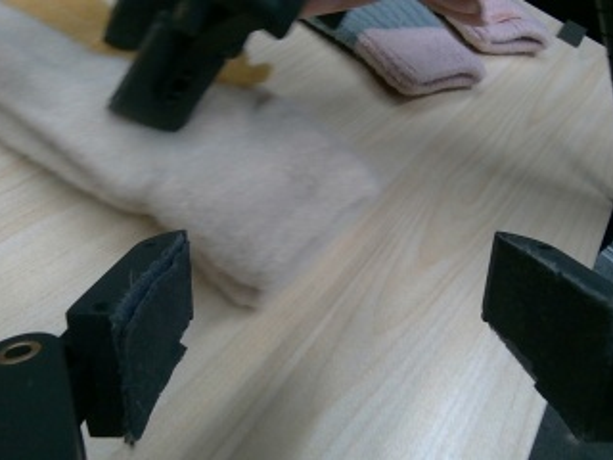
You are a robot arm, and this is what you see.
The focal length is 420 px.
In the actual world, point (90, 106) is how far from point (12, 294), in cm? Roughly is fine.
7
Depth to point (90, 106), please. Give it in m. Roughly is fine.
0.16
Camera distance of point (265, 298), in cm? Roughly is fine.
16
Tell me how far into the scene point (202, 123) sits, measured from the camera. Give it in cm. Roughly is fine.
17
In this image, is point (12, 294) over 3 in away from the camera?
yes
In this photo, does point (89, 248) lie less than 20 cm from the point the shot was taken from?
yes
